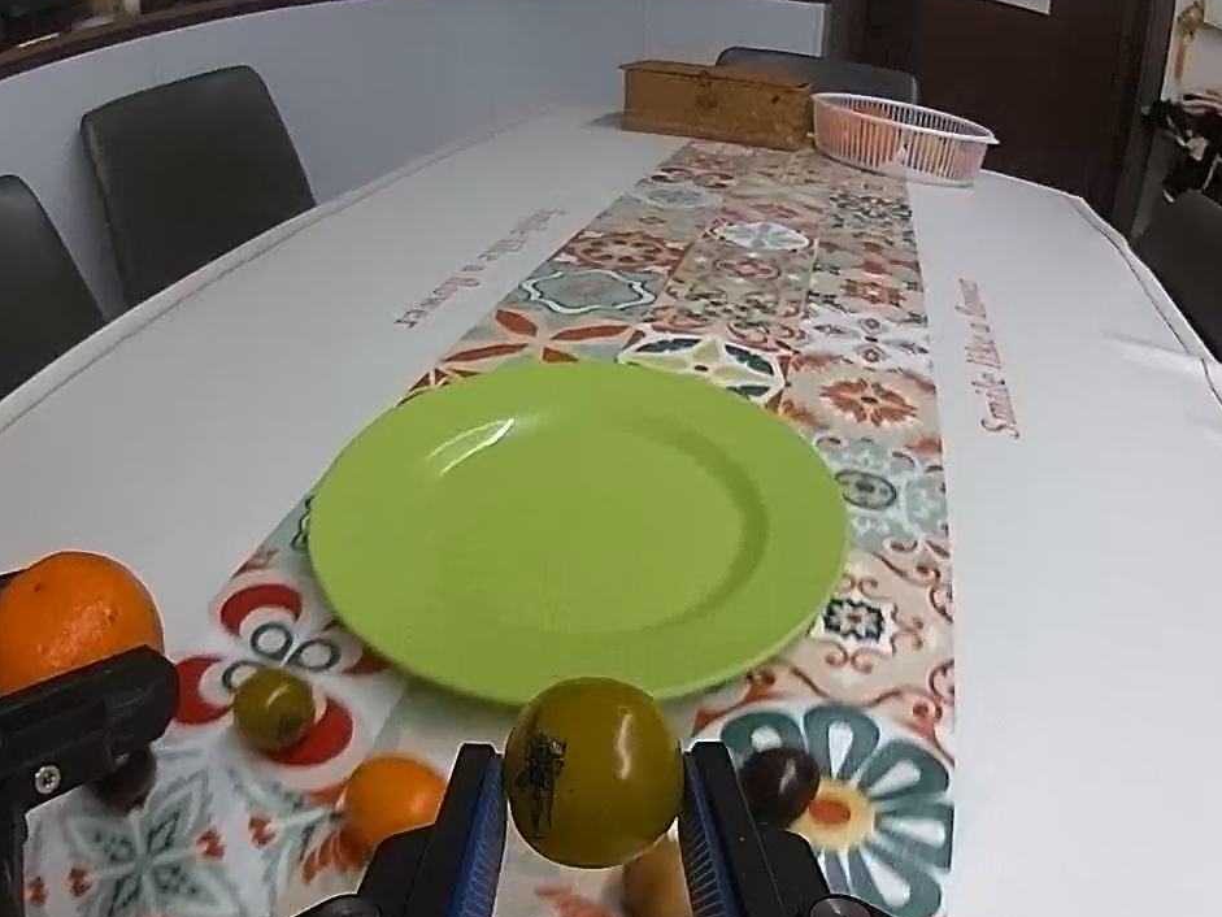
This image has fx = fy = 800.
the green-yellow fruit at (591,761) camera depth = 11 cm.
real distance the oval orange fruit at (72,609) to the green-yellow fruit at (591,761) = 10 cm.
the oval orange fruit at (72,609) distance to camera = 13 cm.
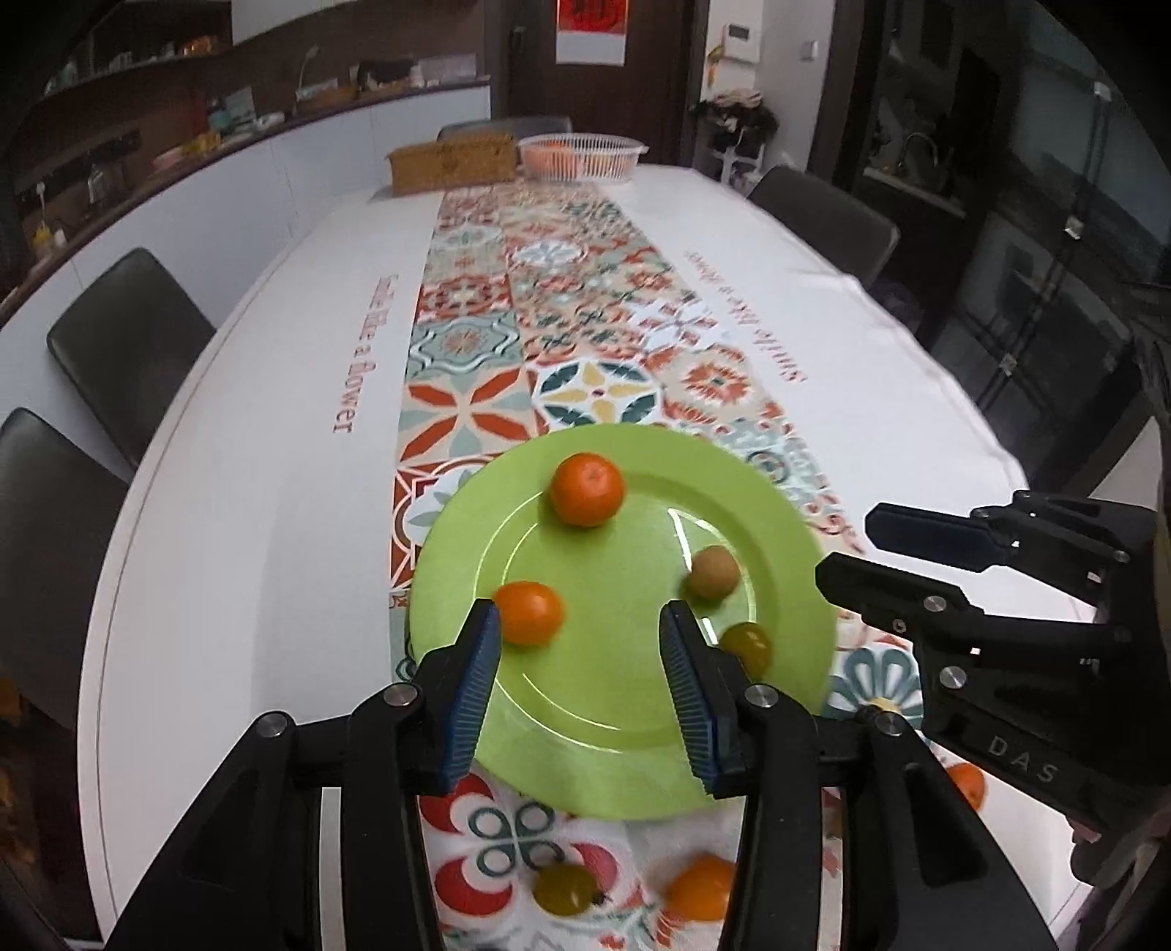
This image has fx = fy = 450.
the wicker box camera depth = 69 cm.
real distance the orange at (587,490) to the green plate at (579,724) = 12 cm.
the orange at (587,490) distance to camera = 23 cm.
